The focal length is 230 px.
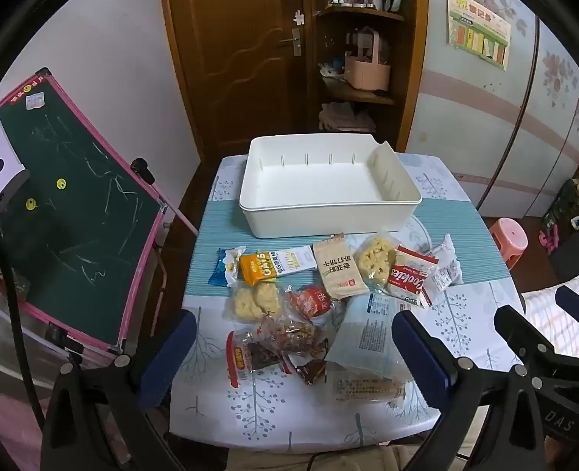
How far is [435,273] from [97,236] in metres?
0.740

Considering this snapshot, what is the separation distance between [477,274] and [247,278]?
0.435m

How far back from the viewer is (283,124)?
60.69 inches

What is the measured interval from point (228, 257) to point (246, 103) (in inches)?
55.54

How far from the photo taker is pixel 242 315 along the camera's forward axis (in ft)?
1.028

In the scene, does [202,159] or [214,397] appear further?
[202,159]

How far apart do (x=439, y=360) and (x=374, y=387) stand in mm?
213

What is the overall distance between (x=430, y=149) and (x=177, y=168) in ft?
4.912

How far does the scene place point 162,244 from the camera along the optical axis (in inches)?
47.65

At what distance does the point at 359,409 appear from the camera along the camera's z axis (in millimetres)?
236

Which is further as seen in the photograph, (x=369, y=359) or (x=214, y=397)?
(x=214, y=397)

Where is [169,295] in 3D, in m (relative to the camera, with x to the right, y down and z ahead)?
(-0.624, 0.305, 1.068)

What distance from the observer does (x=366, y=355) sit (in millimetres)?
221

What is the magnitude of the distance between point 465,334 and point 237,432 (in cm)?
38.3

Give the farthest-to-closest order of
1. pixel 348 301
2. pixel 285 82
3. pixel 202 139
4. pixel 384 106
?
pixel 202 139 > pixel 285 82 > pixel 384 106 > pixel 348 301

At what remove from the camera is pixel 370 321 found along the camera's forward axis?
0.271 meters

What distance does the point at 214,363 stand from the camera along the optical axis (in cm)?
28.9

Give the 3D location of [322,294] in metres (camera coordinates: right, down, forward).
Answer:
(0.047, 0.083, 0.322)

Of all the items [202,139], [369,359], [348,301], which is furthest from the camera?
[202,139]

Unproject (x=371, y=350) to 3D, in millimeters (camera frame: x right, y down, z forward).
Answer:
(92, 127, 225)

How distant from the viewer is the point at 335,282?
33.1cm

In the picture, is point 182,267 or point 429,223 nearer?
point 429,223

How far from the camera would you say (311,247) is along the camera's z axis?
406 millimetres
